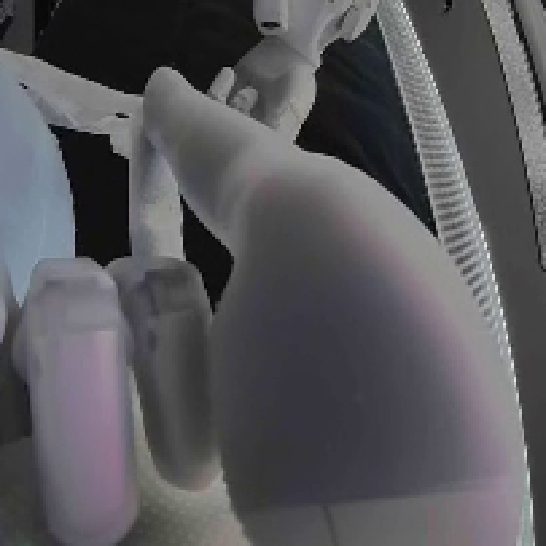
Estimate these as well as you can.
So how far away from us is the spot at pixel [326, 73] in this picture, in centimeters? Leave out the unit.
159
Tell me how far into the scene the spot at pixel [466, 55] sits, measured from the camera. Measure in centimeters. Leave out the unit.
168
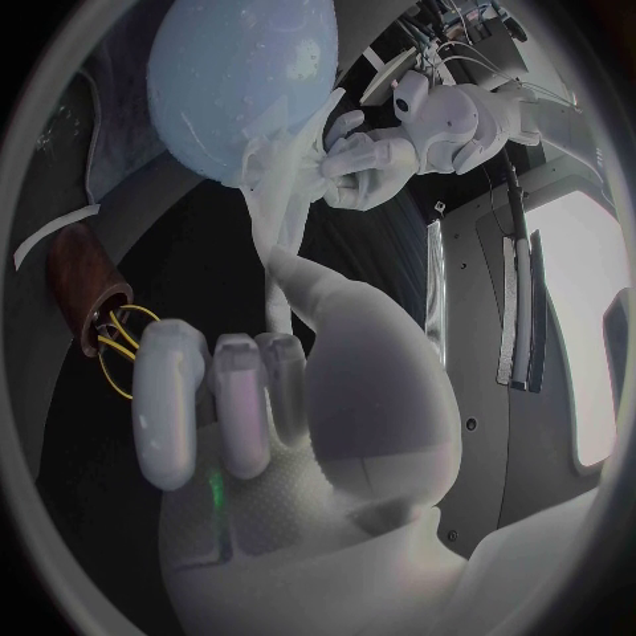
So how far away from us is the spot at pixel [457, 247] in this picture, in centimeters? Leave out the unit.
181
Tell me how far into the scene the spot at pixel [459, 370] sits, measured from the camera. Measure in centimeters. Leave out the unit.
119
